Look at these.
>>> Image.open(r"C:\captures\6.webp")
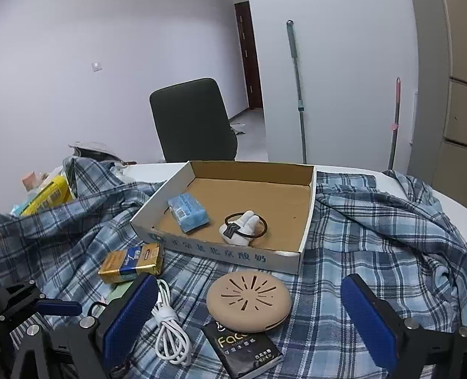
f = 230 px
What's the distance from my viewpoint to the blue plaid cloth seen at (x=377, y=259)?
Roughly 0.23 metres.
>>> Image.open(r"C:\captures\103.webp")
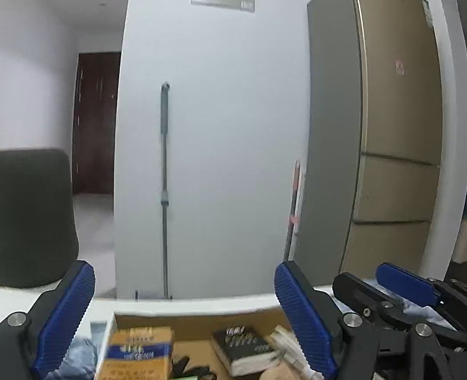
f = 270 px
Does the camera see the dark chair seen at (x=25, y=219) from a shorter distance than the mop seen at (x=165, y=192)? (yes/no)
yes
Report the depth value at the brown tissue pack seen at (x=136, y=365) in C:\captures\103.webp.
It's about 0.16 metres away.
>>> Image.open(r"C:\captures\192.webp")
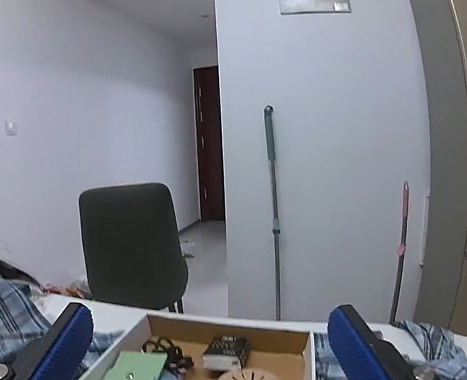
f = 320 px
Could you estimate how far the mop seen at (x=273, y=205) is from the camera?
The mop seen at (x=273, y=205) sits about 1.42 metres away.
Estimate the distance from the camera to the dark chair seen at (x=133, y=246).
1.12 metres, roughly.
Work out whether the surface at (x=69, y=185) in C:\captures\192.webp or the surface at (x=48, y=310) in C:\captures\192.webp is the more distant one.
The more distant is the surface at (x=69, y=185) in C:\captures\192.webp.
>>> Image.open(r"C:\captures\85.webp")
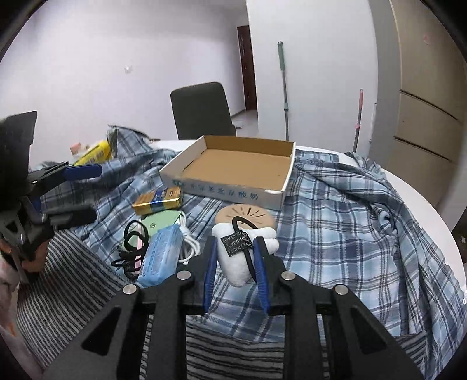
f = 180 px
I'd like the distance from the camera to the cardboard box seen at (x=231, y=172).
It's roughly 0.38 metres from the lens.
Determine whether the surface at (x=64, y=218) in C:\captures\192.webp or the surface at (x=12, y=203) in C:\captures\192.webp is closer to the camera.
Should be the surface at (x=12, y=203) in C:\captures\192.webp.
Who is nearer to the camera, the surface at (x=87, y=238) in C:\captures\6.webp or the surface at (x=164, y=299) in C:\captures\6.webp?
Going with the surface at (x=164, y=299) in C:\captures\6.webp.
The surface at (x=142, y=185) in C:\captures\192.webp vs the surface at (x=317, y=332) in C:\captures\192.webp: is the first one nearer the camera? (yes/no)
no
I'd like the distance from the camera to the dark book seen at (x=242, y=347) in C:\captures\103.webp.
It's roughly 0.23 metres from the lens.
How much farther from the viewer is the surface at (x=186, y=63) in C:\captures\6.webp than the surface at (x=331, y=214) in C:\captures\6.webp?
Roughly 2.16 metres.
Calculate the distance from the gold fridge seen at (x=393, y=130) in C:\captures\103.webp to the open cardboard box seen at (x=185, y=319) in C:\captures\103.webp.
Around 1.00 metres.
